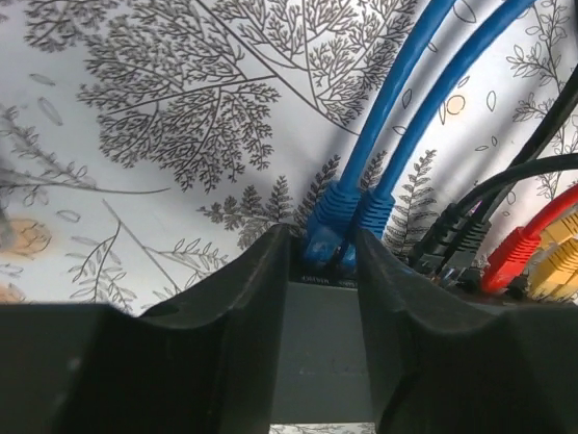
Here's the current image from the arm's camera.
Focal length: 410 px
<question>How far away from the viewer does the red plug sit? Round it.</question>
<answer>17 cm.</answer>
